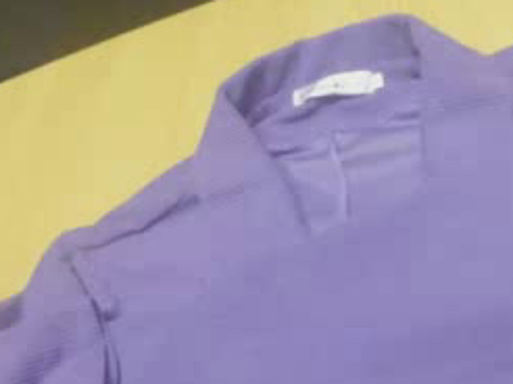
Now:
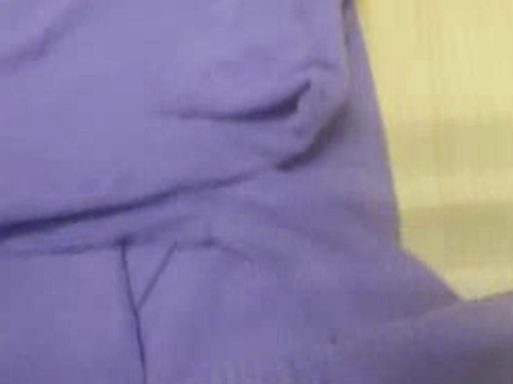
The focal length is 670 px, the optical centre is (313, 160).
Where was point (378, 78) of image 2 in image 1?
out of view
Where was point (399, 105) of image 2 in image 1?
out of view
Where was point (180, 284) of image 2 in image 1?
out of view
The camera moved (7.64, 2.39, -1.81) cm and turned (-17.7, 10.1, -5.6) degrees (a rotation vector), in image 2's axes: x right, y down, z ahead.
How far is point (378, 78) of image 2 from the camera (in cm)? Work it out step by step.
Same point in image 1: out of view, so can't triangulate
Depth ≈ 29.4 cm
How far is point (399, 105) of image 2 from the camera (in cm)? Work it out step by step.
Same point in image 1: out of view, so can't triangulate
Depth ≈ 28.5 cm
